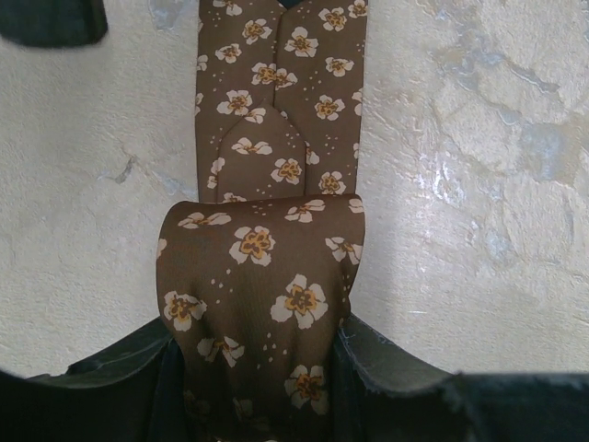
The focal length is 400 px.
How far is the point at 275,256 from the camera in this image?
0.305 feet

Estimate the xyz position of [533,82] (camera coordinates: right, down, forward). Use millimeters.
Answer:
(100, -58, 167)

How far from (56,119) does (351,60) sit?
121mm

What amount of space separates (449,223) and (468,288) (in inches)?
1.05

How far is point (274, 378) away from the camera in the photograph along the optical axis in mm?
87

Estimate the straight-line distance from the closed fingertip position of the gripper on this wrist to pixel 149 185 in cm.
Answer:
6.2

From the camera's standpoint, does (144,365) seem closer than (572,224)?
Yes

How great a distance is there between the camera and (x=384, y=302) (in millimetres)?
155

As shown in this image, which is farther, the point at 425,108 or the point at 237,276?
the point at 425,108

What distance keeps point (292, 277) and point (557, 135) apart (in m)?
0.140

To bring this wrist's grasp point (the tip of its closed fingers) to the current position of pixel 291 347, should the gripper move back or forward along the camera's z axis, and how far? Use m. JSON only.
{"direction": "back", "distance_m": 0.060}

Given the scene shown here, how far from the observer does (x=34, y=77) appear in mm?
159

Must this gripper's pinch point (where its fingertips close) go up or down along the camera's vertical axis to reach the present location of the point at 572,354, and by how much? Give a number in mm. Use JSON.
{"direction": "down", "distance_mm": 27}

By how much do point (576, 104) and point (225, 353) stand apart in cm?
17.3

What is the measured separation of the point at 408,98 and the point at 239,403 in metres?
0.133

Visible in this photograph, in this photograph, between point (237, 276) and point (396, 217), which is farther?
point (396, 217)

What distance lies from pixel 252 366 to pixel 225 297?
0.053 feet

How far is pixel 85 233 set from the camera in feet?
0.504

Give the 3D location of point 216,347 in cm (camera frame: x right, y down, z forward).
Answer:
(-1.7, 2.7, 8.6)

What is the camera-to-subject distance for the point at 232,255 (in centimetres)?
9.3

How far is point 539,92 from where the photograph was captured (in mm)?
166

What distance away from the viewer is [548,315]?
0.157m

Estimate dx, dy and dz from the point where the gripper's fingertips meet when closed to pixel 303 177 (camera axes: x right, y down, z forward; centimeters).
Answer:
(1.3, -4.2, 0.4)

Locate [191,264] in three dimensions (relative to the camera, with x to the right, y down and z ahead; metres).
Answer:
(-0.024, 0.010, 0.092)

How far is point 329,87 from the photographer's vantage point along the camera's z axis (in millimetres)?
160
